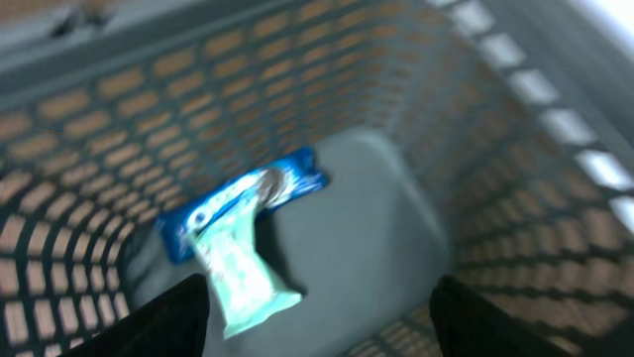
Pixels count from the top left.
Does the gap between the lens and the surface at (x=275, y=81) exceed 6 inches? (yes/no)
yes
Does the gap between the lens and the surface at (x=6, y=193) exceed 5 inches? (yes/no)
yes
Does the gap between the lens and the surface at (x=581, y=241) exceed 12 inches? (yes/no)
no
Does the gap between the lens and the surface at (x=215, y=124) exceed 5.3 inches? (yes/no)
yes
Does the gap between the lens and the surface at (x=154, y=206) exceed 30 inches? (yes/no)
no
Does the gap between the lens and the surface at (x=401, y=341) exceed 6 inches? (yes/no)
yes
